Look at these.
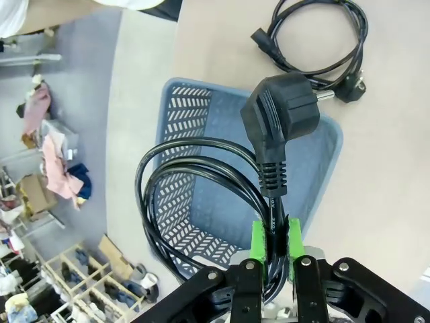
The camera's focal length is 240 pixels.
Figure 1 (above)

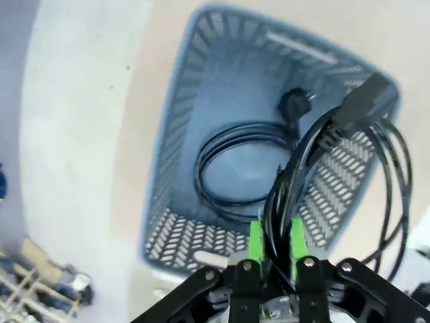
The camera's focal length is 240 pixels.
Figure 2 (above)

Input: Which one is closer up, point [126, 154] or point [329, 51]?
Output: point [329, 51]
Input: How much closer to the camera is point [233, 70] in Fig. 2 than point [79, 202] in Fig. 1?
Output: 1.84 meters
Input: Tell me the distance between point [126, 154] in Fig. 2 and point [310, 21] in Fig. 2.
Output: 0.34 meters
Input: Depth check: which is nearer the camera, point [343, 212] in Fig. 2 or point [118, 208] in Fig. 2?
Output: point [343, 212] in Fig. 2
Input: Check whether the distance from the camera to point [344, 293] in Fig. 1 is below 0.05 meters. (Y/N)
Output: N
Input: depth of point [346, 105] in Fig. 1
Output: 0.32 meters
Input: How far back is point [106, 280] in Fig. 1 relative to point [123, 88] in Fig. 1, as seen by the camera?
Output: 0.65 meters
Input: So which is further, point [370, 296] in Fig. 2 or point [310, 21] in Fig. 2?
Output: point [310, 21] in Fig. 2
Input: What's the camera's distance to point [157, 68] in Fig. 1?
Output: 1.42 meters
